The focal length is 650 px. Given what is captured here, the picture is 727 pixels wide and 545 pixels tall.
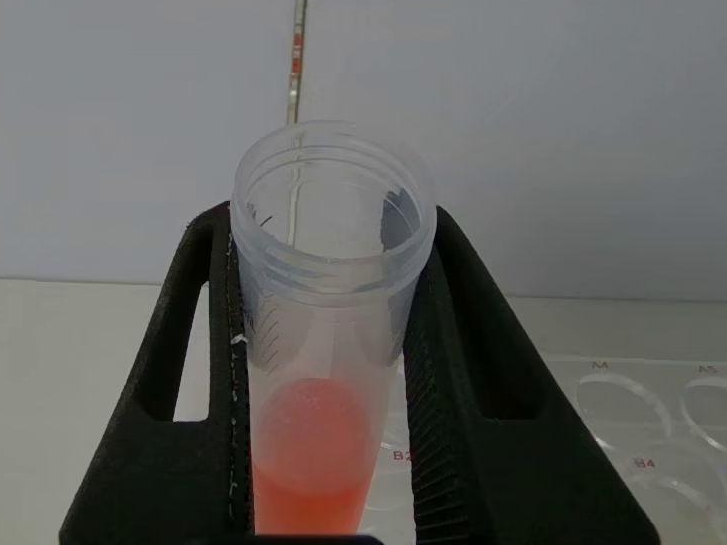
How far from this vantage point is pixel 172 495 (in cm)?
7.0

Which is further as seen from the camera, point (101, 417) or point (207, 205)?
point (207, 205)

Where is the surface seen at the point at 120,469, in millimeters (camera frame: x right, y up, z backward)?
(-28, -23, -72)

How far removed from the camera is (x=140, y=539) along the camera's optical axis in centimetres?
6.5

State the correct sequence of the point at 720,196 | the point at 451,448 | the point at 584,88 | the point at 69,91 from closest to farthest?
the point at 451,448 < the point at 69,91 < the point at 584,88 < the point at 720,196

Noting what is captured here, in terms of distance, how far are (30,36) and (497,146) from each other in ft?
0.65

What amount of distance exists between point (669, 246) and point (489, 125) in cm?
12.4

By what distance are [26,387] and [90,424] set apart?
0.120 ft

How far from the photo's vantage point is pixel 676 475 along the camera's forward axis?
0.780 feet

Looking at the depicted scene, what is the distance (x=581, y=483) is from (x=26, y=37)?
9.65 inches

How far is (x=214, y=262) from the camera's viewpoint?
0.355ft

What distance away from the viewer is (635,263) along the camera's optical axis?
0.35 metres

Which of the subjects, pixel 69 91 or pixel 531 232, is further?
pixel 531 232

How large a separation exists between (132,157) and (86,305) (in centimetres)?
8.4

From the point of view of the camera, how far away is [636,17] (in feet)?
0.85

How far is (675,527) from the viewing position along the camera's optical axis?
0.23 metres

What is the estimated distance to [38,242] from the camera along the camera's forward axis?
0.30 meters

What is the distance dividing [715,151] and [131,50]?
25.3cm

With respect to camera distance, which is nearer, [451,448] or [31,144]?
[451,448]

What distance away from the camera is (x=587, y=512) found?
0.241 feet

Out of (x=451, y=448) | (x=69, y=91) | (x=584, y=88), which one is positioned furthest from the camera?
(x=584, y=88)

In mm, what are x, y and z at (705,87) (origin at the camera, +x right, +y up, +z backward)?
(136, 75, -283)

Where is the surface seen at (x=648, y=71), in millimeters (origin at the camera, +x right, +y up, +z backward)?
(111, 80, -275)
